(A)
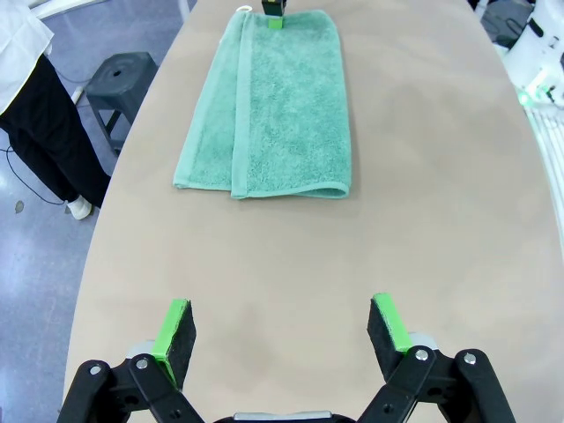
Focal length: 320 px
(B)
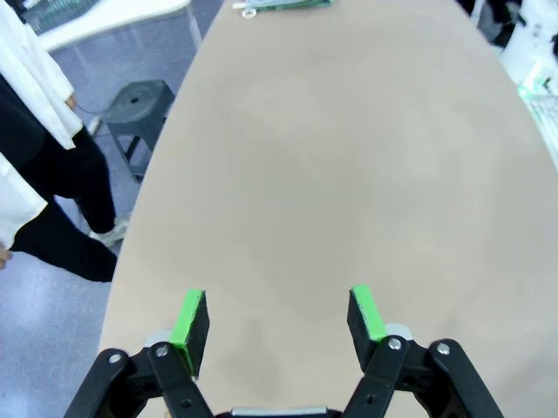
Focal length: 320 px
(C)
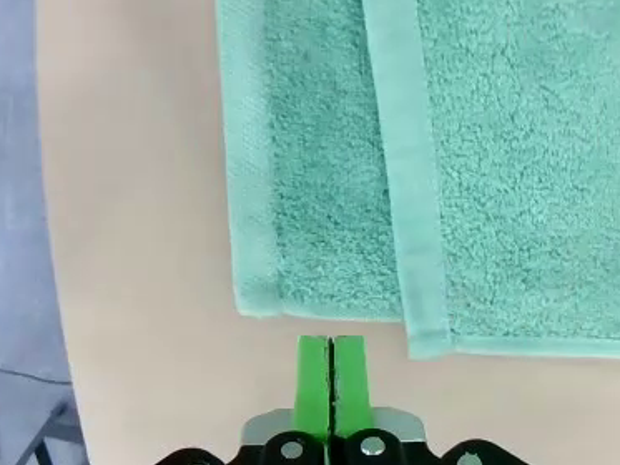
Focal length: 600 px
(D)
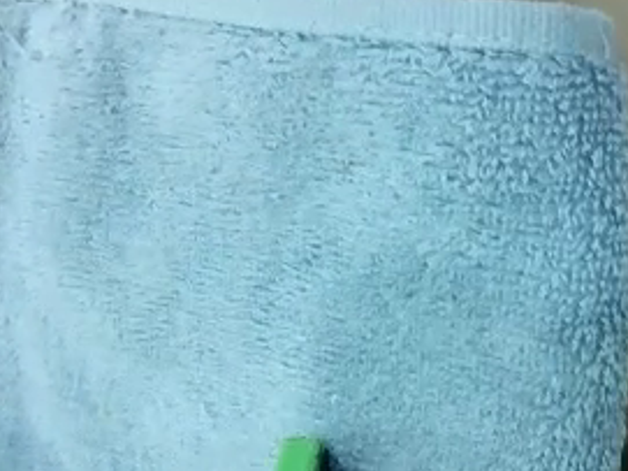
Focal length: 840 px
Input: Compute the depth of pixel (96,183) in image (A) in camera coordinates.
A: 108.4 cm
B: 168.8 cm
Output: A
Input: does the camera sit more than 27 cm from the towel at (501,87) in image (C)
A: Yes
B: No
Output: B
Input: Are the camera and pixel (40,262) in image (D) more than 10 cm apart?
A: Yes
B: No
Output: A
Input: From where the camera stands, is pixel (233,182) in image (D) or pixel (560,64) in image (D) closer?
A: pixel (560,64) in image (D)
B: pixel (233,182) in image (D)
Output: A
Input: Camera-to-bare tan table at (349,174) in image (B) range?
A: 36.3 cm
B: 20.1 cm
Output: A
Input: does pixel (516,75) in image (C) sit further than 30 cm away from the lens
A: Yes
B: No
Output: B
